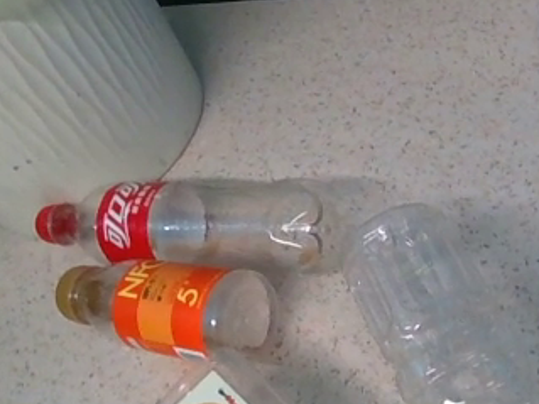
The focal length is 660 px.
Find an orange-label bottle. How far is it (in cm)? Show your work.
Location: (159, 303)
Opposite edges: (155, 350), (175, 264)
Size in pixels = √((175 - 155)² + (350 - 264)²) = 88 px
Physical size ≈ 5.1 cm
Distance = focal length · physical size / size in pixels = 660 · 5.1 / 88 = 38.2 cm
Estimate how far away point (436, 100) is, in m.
0.485
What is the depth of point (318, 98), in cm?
53.2
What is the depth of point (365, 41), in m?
0.555
